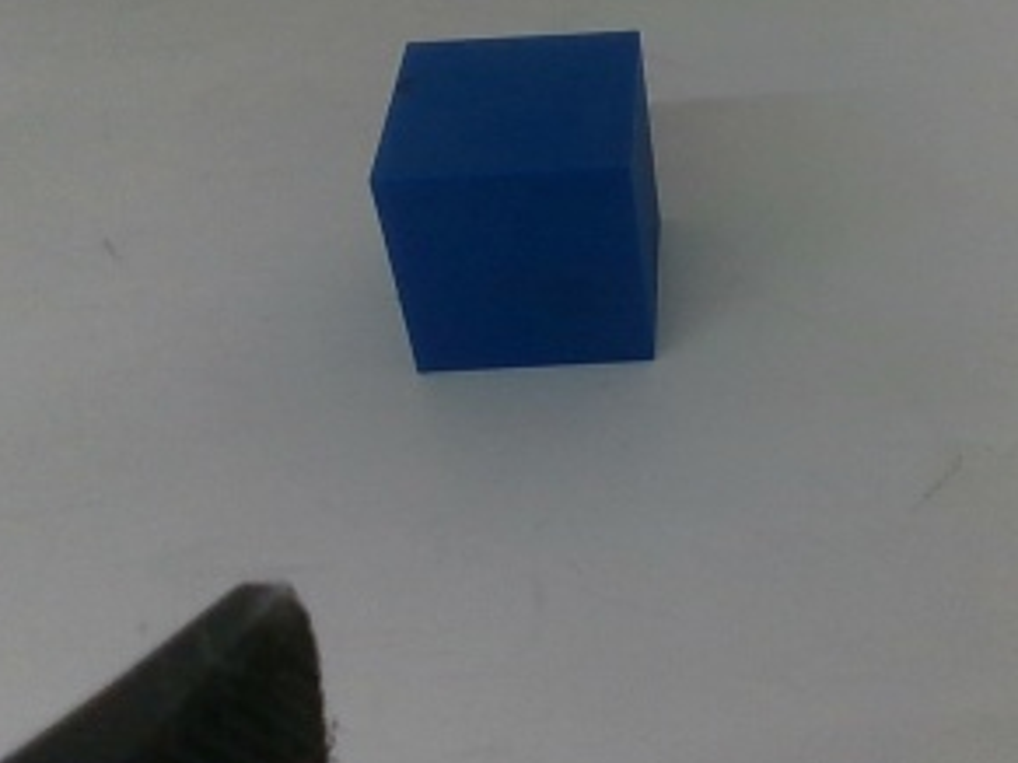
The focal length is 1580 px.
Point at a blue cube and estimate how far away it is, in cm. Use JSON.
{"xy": [512, 183], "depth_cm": 30.1}
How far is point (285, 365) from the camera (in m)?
0.340
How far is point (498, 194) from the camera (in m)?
0.303
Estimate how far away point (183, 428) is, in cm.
32.7
